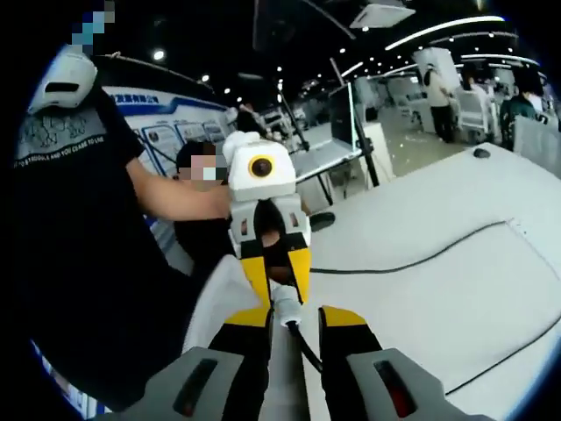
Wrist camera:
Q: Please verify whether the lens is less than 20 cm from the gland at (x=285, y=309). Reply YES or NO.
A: YES
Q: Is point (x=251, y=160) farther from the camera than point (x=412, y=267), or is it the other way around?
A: point (x=412, y=267)
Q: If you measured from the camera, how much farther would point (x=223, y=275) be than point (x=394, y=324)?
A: 10.6 cm
